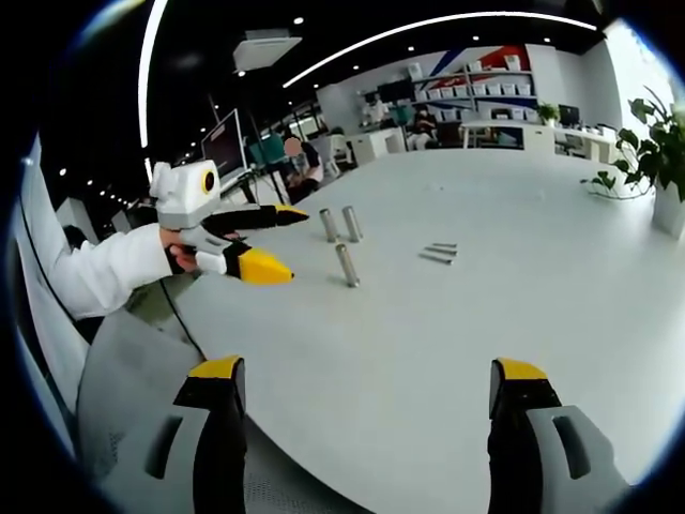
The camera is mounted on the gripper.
Say which is nearer to the lens: the spot at pixel x=314, y=440 or the spot at pixel x=518, y=117. -> The spot at pixel x=314, y=440
The spot at pixel x=422, y=189 — depth, in m? -> 0.56 meters
which one is more distant the spot at pixel x=412, y=147 or the spot at pixel x=199, y=232 -> The spot at pixel x=412, y=147
